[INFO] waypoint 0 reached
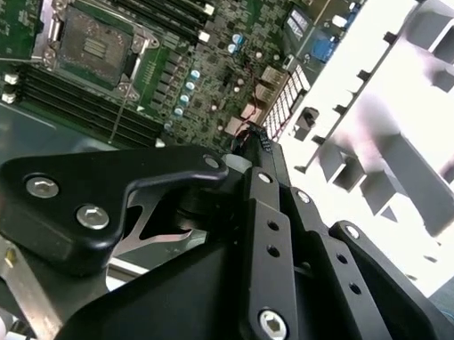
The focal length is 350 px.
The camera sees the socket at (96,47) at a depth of 32.2 centimetres.
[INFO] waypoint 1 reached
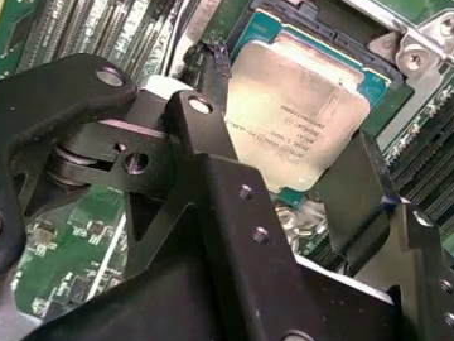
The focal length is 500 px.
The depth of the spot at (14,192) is 7.2 centimetres.
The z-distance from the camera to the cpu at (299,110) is 15.0 centimetres.
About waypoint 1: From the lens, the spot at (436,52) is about 13.9 centimetres away.
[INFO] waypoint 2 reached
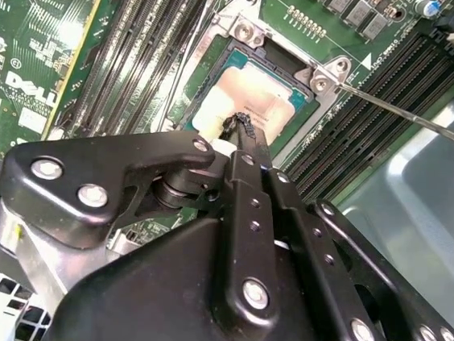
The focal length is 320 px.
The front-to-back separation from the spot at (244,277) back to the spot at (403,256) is 9.2 centimetres.
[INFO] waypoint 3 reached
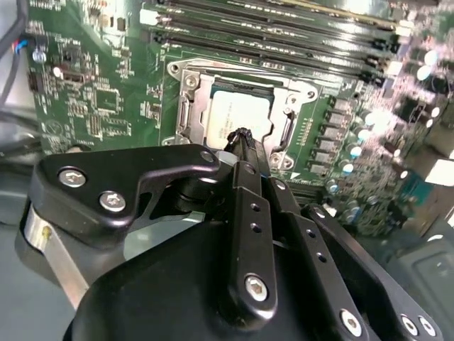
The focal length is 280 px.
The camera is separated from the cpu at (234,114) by 19.5 centimetres.
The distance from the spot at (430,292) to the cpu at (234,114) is 17.5 centimetres.
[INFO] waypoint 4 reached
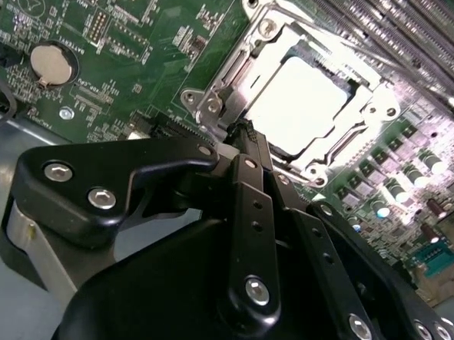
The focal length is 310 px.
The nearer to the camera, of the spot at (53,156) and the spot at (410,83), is the spot at (53,156).
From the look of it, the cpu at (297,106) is 15.7 centimetres from the camera.
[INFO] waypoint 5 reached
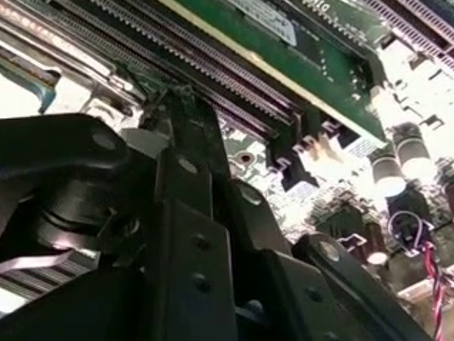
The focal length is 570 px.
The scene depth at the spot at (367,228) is 19.1 centimetres.
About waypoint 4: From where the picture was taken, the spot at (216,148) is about 13.3 centimetres away.
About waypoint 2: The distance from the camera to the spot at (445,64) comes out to 15.7 centimetres.
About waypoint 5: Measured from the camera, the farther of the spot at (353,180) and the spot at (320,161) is the spot at (353,180).
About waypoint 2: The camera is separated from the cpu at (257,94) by 16.0 centimetres.
